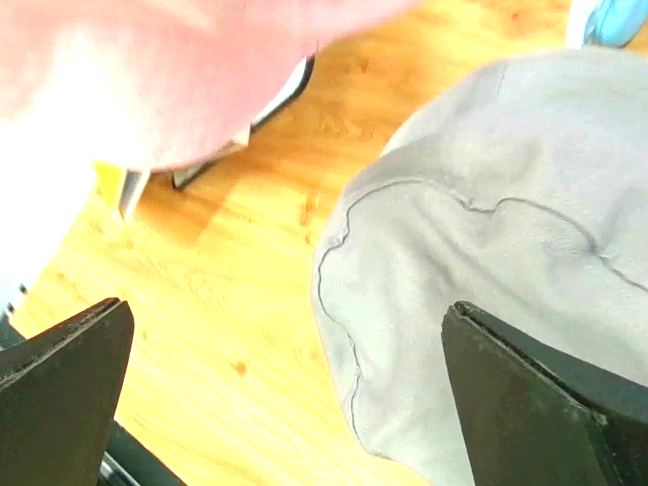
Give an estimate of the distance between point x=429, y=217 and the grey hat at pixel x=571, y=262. approximately 55mm
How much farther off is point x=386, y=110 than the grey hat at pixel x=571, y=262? approximately 399mm
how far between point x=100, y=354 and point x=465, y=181 approximately 150mm
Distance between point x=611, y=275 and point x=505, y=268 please approximately 33mm
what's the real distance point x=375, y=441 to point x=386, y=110 approximately 418mm
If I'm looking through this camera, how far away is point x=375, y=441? approximately 239mm
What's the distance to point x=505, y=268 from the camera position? approximately 204mm
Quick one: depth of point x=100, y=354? approximately 126mm
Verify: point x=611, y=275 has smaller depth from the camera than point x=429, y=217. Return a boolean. true
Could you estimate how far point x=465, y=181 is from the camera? approximately 221mm
